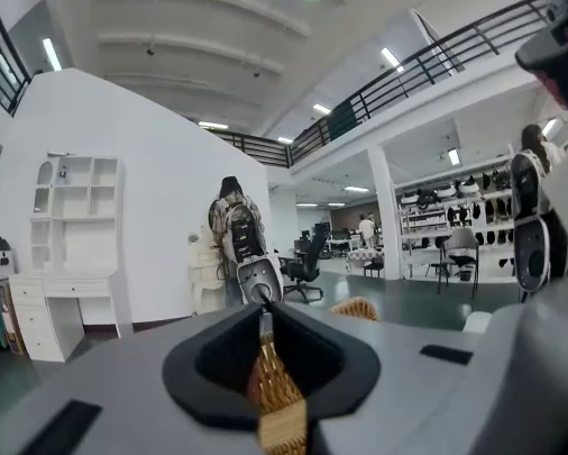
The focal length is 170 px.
[INFO] camera range to point <287, 265>: 7.7 ft.
[INFO] point <236, 126> z-depth: 20.8 ft.
[INFO] camera-to-point <144, 209> distance: 4.6 ft.
[INFO] point <328, 163> camera distance: 11.7 ft.
[INFO] viewer distance to point <236, 129>: 21.2 ft.
[INFO] point <304, 194> distance to camera: 21.2 ft.
